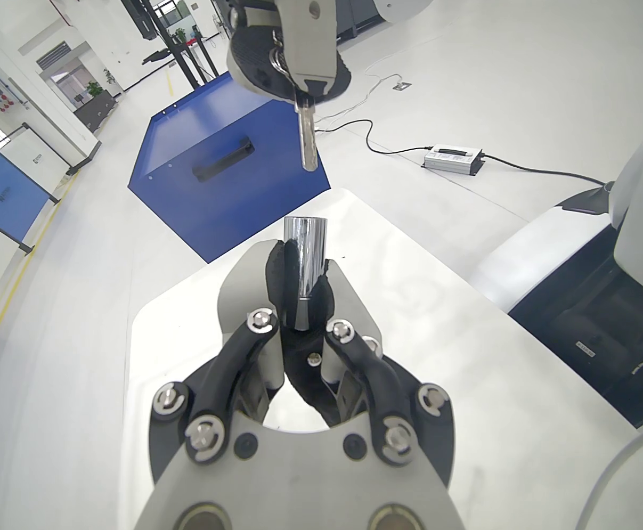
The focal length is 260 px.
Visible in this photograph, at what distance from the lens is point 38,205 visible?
3.44m

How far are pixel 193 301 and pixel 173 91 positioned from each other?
6.23 m

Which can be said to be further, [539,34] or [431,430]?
[539,34]

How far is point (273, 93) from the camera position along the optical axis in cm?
11.3

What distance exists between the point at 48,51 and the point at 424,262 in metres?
8.00

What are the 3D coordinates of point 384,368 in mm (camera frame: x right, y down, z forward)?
(19, 32, 79)

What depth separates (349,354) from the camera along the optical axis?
0.08 meters

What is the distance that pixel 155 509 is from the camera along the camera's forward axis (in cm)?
4.5

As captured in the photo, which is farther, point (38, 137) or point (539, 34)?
point (38, 137)

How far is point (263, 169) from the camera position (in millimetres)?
584

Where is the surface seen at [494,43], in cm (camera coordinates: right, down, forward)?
(151.3, -192.2, 214.0)

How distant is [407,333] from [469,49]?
298.5 centimetres

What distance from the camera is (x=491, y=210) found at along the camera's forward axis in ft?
3.88

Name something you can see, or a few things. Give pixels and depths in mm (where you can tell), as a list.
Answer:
- cable lock [303,258]
- key [306,139]: 119 mm

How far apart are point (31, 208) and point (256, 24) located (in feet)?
17.80

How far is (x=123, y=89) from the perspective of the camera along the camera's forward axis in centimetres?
557.8

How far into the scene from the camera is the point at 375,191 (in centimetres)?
150.6

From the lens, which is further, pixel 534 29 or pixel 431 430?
pixel 534 29
